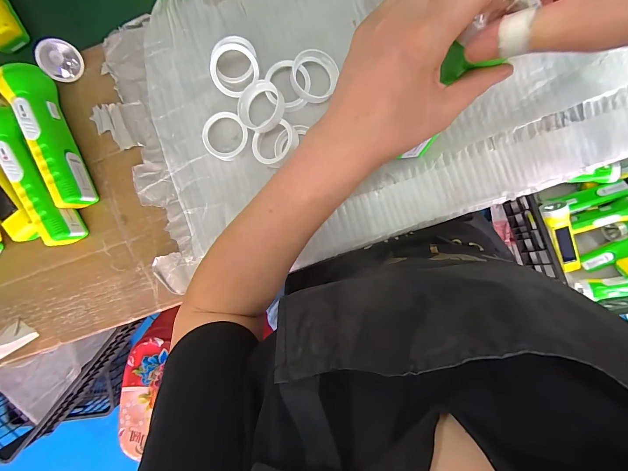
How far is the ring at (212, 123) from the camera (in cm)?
34.7
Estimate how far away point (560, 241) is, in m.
0.70
